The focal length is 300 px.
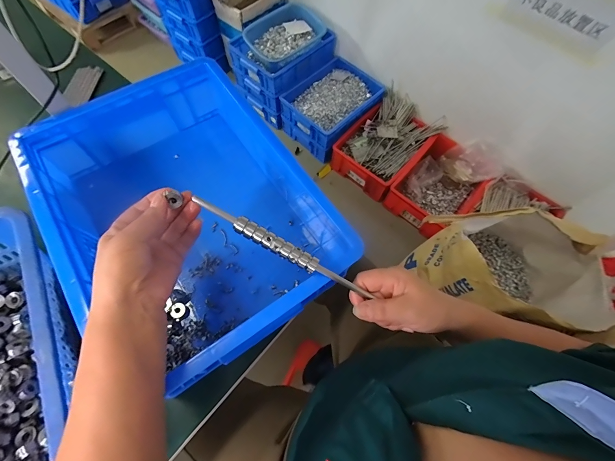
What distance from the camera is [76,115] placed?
16.75 inches

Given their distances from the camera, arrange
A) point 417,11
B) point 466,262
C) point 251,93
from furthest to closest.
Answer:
point 251,93 > point 417,11 > point 466,262

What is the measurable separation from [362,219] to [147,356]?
1.218 metres

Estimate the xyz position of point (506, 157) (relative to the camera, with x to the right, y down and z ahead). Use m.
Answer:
(0.853, -0.314, 1.277)

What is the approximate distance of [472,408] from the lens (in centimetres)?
20.0

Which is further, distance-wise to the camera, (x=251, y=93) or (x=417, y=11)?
(x=251, y=93)

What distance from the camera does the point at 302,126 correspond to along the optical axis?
139.5 cm

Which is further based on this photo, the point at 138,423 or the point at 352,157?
the point at 352,157

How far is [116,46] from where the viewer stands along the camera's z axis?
185.9 cm

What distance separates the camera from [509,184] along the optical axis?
4.076 feet

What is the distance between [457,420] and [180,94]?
0.547 m

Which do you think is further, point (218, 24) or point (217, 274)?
point (218, 24)

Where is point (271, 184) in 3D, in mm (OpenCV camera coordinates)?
(-59, -75, 485)

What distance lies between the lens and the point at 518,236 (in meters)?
0.895

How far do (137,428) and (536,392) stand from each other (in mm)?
285

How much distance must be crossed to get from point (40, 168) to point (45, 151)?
0.138 ft

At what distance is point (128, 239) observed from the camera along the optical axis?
0.891 ft

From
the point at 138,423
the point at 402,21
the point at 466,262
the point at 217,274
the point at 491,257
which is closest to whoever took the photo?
the point at 138,423

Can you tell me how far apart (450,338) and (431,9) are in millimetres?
1183

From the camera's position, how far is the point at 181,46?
1.613m

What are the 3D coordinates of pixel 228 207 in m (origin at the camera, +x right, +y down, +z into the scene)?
(-0.131, -0.038, 0.492)

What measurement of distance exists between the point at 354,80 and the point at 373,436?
1.577m

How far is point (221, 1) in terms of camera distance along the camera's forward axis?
4.467 ft
